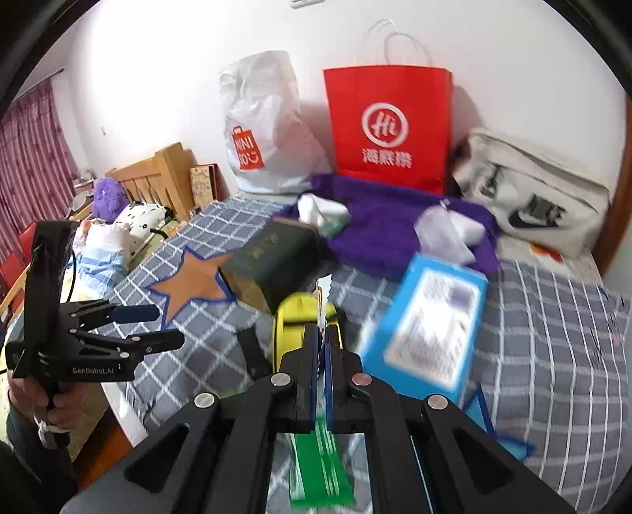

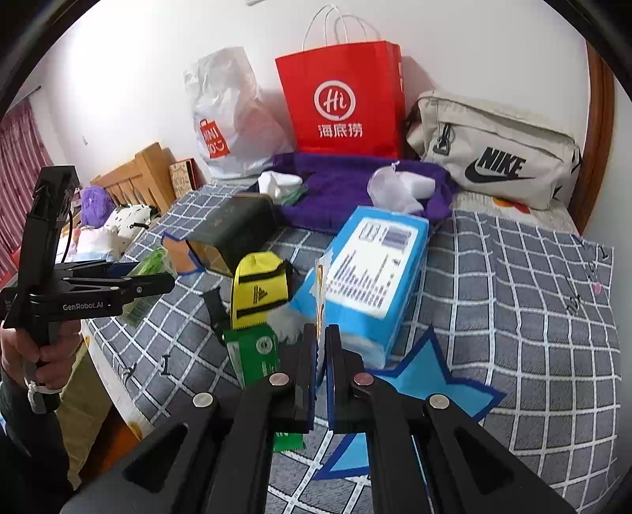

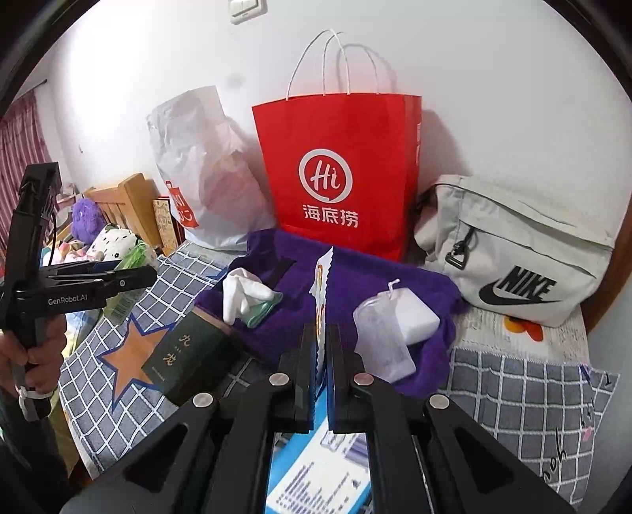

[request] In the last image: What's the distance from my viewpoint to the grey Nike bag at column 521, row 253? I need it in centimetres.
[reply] 23.8 centimeters.
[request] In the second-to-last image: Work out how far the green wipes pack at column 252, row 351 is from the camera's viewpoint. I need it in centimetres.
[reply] 21.4 centimeters.
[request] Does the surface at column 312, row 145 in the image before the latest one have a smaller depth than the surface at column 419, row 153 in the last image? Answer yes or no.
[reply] No.
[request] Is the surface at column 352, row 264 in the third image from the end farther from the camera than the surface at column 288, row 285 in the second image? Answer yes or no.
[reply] Yes.
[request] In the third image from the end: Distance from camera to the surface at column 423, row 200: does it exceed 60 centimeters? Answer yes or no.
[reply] No.
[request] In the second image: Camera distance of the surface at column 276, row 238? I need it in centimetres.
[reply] 36.1 centimeters.
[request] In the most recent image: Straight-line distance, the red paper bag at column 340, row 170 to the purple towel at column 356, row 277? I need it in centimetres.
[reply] 16.6 centimeters.
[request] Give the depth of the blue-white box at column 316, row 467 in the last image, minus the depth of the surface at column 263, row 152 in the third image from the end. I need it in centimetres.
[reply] -28.6 centimeters.
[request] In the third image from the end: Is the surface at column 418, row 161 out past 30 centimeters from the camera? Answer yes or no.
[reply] Yes.
